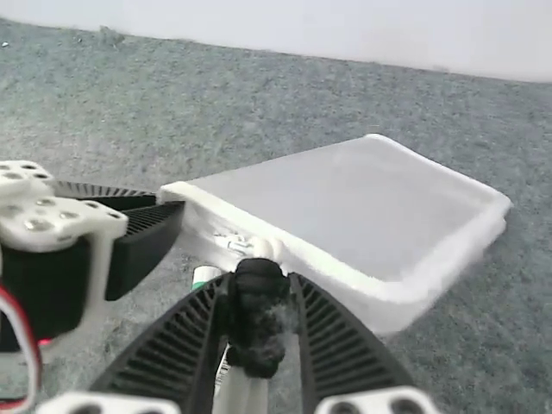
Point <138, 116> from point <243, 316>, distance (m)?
~0.323 metres.
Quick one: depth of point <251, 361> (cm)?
~12.4 centimetres.
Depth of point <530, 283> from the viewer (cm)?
~25.4 centimetres.
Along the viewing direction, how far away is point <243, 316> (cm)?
~12.2 centimetres.
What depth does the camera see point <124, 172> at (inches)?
~13.8 inches.
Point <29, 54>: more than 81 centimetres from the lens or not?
No.
